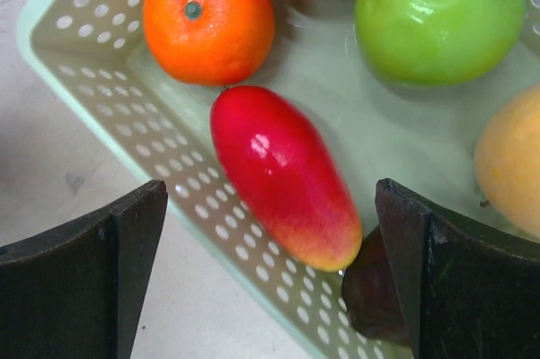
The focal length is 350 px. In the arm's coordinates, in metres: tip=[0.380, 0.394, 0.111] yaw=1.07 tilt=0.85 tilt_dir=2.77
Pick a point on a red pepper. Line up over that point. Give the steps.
Red pepper: pixel (280, 171)
Spot straight below the gripper: (279, 176)
Gap right in the image ≈ 0.001 m
Gap up in the image ≈ 0.003 m
Image right, in the arm's axes = (cos(yaw), sin(yaw)) = (cos(1.07), sin(1.07)) = (0.480, 0.877)
Image up, in the arm's axes = (-sin(yaw), cos(yaw)) = (-0.877, 0.480)
Move = gap right * image right + gap up * image up = 0.001 * (0.480, 0.877) + 0.003 * (-0.877, 0.480) = (-0.002, 0.002) m
Target = tip + move = (0.380, 0.394) + (-0.002, 0.002) = (0.378, 0.396) m
Distance to move = sqrt((-0.002)^2 + 0.002^2) = 0.003 m
Lined up before the move (within 0.02 m)? 0.003 < 0.02, so yes
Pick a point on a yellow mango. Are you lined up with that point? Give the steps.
Yellow mango: pixel (517, 157)
Spot straight below the gripper: (279, 176)
Gap right in the image ≈ 0.109 m
Gap up in the image ≈ 0.011 m
Image right, in the arm's axes = (cos(yaw), sin(yaw)) = (cos(1.07), sin(1.07)) = (0.480, 0.877)
Image up, in the arm's axes = (-sin(yaw), cos(yaw)) = (-0.877, 0.480)
Move = gap right * image right + gap up * image up = 0.109 * (0.480, 0.877) + 0.011 * (-0.877, 0.480) = (0.043, 0.101) m
Target = tip + move = (0.380, 0.394) + (0.043, 0.101) = (0.423, 0.495) m
Distance to move = sqrt(0.043^2 + 0.101^2) = 0.110 m
Lined up (within 0.02 m)? 0.110 >= 0.02, so no
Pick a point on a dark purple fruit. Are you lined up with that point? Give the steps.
Dark purple fruit: pixel (375, 296)
Spot straight below the gripper: (279, 176)
Gap right in the image ≈ 0.048 m
Gap up in the image ≈ -0.064 m
Image right, in the arm's axes = (cos(yaw), sin(yaw)) = (cos(1.07), sin(1.07)) = (0.480, 0.877)
Image up, in the arm's axes = (-sin(yaw), cos(yaw)) = (-0.877, 0.480)
Move = gap right * image right + gap up * image up = 0.048 * (0.480, 0.877) + (-0.064) * (-0.877, 0.480) = (0.079, 0.011) m
Target = tip + move = (0.380, 0.394) + (0.079, 0.011) = (0.459, 0.405) m
Distance to move = sqrt(0.079^2 + 0.011^2) = 0.080 m
Lined up (within 0.02 m)? 0.080 >= 0.02, so no
